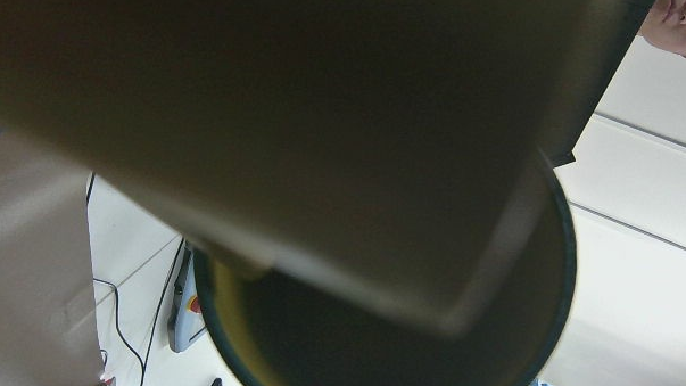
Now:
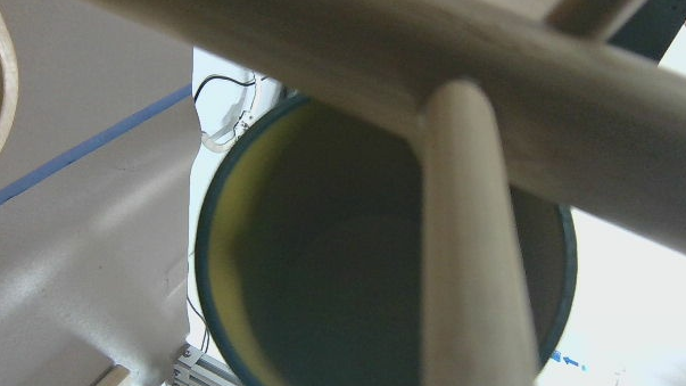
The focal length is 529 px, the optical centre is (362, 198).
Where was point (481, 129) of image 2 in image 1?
moved
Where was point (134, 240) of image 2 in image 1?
[11, 268]
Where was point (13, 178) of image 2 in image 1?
out of view
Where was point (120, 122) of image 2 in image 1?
out of view
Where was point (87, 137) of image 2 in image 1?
out of view
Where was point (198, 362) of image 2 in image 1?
out of view
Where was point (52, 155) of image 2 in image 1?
out of view
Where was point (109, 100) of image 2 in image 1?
out of view
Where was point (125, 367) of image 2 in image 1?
out of view
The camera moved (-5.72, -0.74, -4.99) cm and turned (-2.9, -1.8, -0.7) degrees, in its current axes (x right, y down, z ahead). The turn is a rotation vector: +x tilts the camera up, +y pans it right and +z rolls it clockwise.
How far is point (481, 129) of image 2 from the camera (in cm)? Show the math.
Same point in image 1: it moved, so can't triangulate
Depth by eye ≈ 7.1 cm
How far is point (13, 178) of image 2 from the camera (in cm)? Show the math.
Same point in image 1: out of view, so can't triangulate
Depth by eye ≈ 31.3 cm
